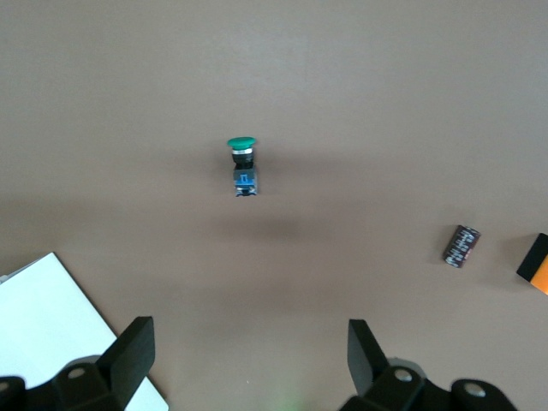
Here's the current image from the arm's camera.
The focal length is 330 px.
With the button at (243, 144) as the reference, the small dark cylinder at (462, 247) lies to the right in the picture.
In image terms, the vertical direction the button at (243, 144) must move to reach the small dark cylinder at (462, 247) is down.
